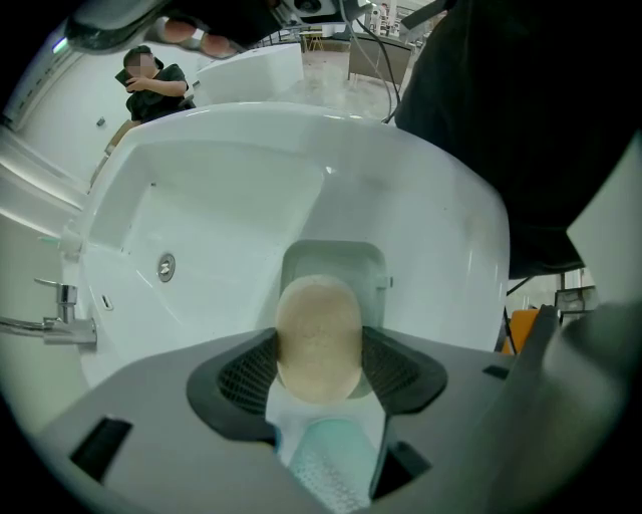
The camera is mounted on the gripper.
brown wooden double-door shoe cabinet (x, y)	No brown wooden double-door shoe cabinet in view
